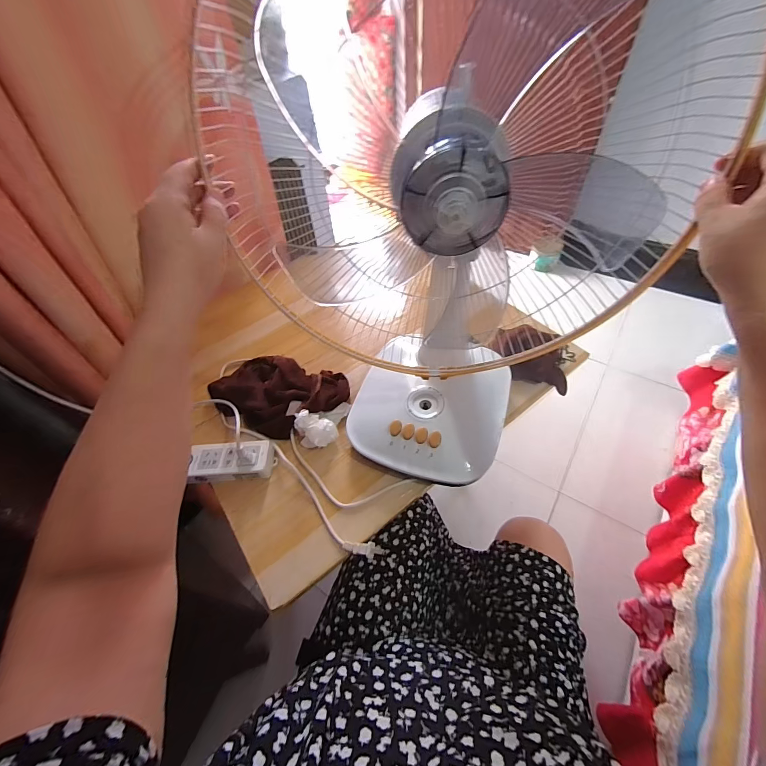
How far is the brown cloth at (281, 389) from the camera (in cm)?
63.3
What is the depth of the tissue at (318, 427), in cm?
57.5
